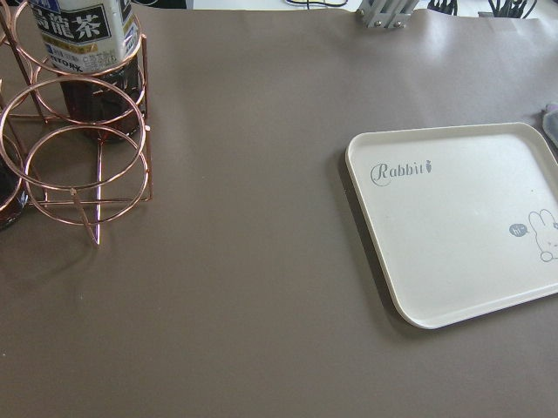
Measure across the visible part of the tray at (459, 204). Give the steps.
Physical size ≈ 22.4 cm
Edges: (441, 128), (495, 309)
Size in the image = √((495 − 441)² + (309 − 128)²) = 189 px
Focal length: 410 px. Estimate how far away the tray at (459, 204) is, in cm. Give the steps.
Distance from the camera = focal length × physical size ÷ size in the image = 410 × 22.4 ÷ 189 = 48.6 cm
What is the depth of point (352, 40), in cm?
53.8
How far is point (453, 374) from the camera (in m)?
0.39
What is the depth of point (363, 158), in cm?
46.3
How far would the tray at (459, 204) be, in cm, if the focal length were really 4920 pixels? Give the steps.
Distance from the camera = focal length × physical size ÷ size in the image = 4920 × 22.4 ÷ 189 = 583.1 cm
